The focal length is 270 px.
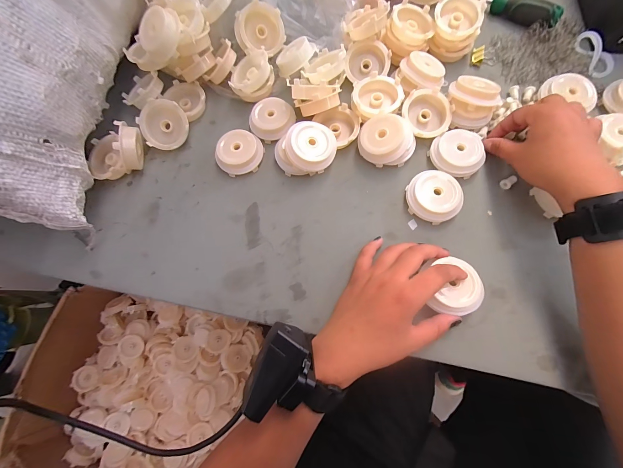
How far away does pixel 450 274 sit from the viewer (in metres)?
0.231

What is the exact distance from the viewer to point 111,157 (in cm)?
33.6

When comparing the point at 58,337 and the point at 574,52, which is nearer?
the point at 574,52

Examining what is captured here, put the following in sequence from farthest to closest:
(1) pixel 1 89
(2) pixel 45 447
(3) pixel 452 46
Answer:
(2) pixel 45 447 > (3) pixel 452 46 > (1) pixel 1 89

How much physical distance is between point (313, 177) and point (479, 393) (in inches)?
14.94

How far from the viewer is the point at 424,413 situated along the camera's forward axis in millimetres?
342

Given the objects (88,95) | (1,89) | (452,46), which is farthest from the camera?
(452,46)

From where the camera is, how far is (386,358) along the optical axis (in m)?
0.224

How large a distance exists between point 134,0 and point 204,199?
264 mm

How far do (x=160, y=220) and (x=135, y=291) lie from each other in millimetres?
85

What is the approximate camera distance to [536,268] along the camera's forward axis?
27.5 centimetres

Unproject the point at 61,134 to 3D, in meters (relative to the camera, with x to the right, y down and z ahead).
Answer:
(-0.241, -0.096, 0.259)

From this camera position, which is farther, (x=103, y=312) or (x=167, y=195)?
(x=103, y=312)

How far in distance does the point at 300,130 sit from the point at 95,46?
24.0cm

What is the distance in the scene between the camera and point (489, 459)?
0.955 ft

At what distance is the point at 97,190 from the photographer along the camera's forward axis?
1.096ft

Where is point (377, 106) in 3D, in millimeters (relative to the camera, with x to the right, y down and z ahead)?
(82, -157, 332)

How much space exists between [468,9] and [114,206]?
50.8 cm

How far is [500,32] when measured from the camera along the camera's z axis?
0.369 m

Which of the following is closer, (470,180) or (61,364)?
(470,180)

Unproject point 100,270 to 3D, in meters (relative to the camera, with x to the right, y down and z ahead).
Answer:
(-0.242, 0.042, 0.309)

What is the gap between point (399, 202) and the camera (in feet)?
1.009

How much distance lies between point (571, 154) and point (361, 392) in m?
0.331
